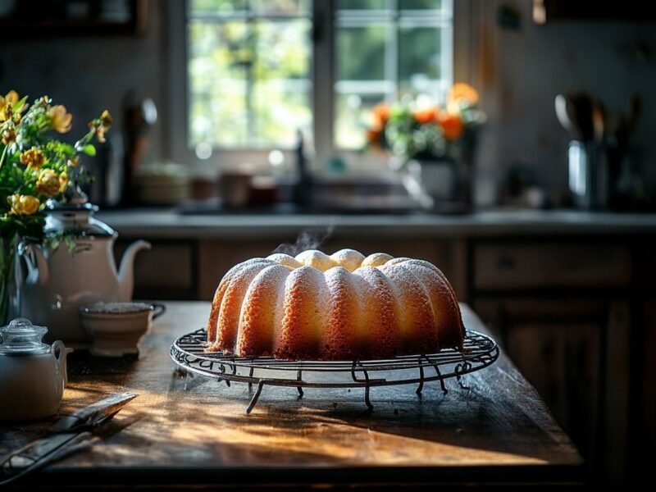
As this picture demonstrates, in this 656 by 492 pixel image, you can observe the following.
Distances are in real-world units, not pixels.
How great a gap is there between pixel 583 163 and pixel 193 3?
1522mm

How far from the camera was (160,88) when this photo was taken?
11.6ft

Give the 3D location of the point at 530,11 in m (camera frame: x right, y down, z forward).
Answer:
(0.75, -0.86, 3.50)

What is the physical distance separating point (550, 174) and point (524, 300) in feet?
2.76

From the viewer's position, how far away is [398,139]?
3.31 meters

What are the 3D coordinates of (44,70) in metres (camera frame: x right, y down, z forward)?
(-1.05, -0.65, 3.52)

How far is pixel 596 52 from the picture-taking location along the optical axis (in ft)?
11.6

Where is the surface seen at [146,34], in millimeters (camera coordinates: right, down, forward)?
(-667, -776, 3502)

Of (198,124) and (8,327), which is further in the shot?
(198,124)

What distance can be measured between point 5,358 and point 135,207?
7.21 ft

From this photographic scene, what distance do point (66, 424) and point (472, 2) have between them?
9.09 ft

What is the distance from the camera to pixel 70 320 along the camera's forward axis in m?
1.54

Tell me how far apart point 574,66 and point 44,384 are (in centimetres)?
281

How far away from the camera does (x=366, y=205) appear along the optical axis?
334cm

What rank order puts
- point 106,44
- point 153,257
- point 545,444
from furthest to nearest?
point 106,44 > point 153,257 > point 545,444

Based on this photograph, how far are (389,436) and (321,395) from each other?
22cm

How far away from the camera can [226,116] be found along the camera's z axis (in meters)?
3.54

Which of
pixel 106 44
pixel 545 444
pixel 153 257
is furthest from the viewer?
pixel 106 44

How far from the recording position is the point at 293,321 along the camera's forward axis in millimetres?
1230

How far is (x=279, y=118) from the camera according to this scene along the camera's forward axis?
355 centimetres

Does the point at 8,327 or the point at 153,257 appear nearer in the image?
the point at 8,327

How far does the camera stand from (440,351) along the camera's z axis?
4.34 ft

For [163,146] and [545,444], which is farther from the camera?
[163,146]
